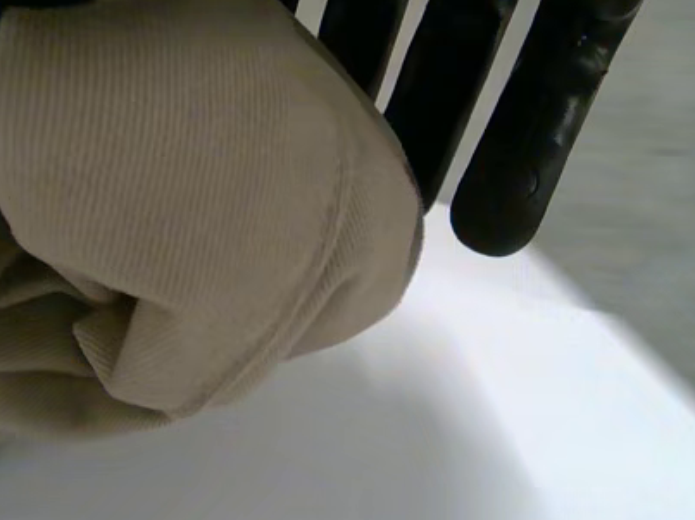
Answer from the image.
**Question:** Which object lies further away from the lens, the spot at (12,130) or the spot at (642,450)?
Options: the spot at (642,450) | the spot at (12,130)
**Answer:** the spot at (642,450)

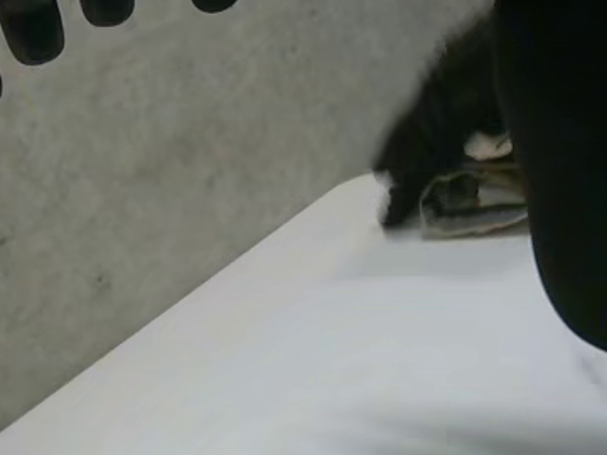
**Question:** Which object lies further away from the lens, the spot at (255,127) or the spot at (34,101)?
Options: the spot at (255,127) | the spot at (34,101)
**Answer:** the spot at (255,127)

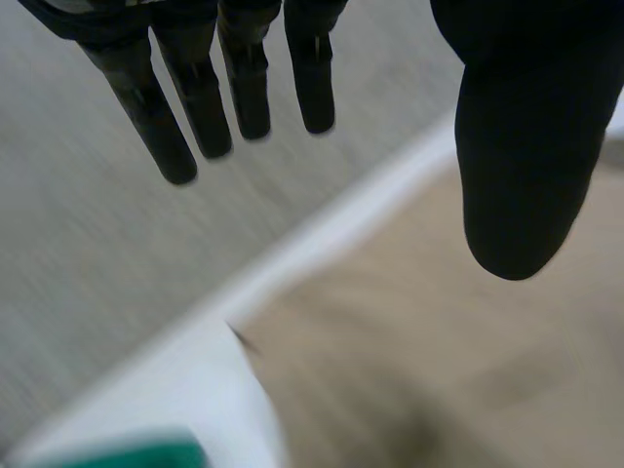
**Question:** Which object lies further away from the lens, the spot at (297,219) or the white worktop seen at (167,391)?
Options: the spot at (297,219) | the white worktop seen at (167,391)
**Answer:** the spot at (297,219)

